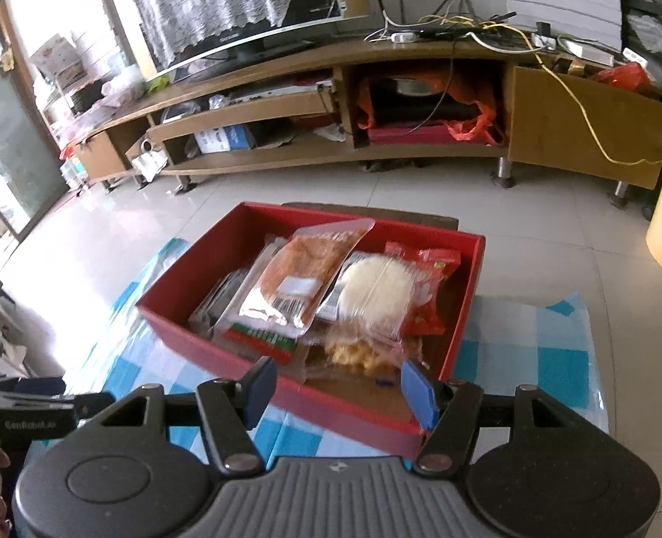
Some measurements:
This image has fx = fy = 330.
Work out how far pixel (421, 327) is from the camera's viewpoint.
247 mm

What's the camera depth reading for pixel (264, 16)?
754 mm

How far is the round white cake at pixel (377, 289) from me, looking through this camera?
229 mm

